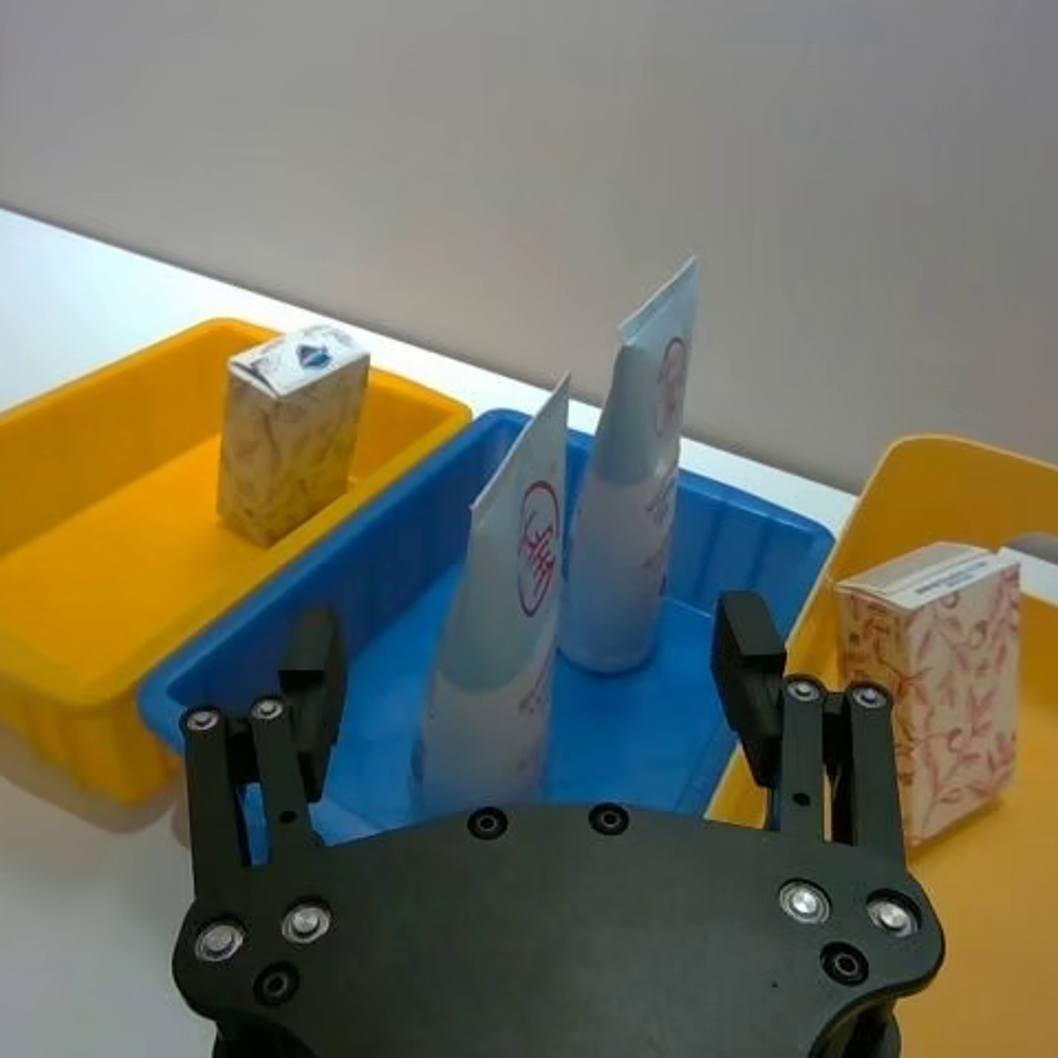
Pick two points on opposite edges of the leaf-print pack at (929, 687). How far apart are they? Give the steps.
Actual span ≈ 10.9 cm
Edge pixels: (929, 545), (929, 840)
Span in pixels = 840 - 545 = 295 px
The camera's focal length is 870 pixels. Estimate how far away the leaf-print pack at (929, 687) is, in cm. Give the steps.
Depth = focal length * actual span / span in pixels = 870 * 10.9 / 295 = 32.1 cm
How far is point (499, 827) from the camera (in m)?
0.117
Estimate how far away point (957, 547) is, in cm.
32.4
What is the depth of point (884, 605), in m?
0.294
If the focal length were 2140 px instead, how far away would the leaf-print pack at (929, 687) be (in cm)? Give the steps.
Depth = focal length * actual span / span in pixels = 2140 * 10.9 / 295 = 79.1 cm
